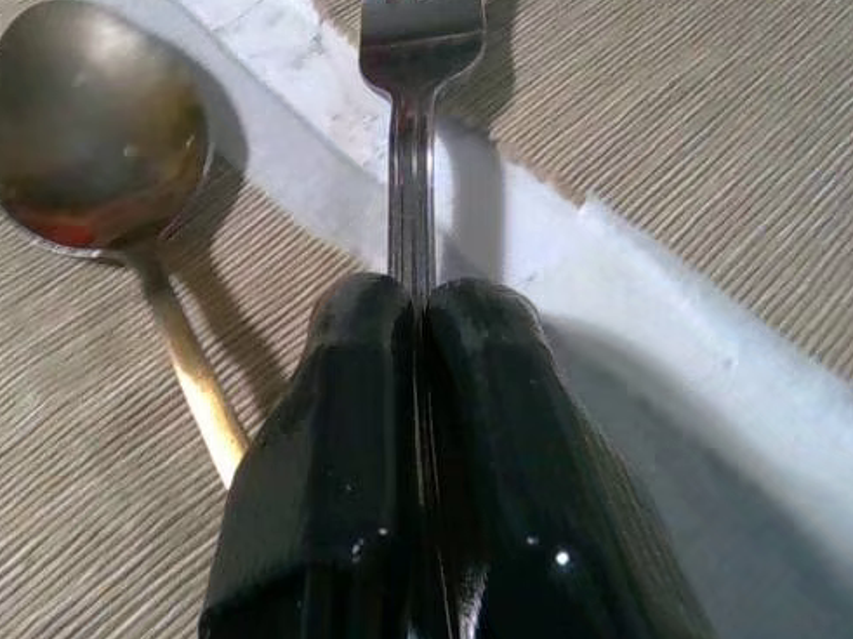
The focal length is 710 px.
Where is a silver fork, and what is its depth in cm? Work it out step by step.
Position in the image: (421, 23)
Edge pixels: (362, 73), (461, 71)
Apparent span = √((461 − 362)² + (73 − 71)²) = 99 px
Actual span ≈ 1.9 cm
Distance = focal length × actual span / apparent span = 710 × 1.9 / 99 = 13.6 cm
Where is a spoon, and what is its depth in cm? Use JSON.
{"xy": [92, 124], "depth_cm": 13.3}
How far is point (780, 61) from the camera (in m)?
0.136
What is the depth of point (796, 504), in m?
0.096
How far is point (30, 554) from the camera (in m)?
0.098
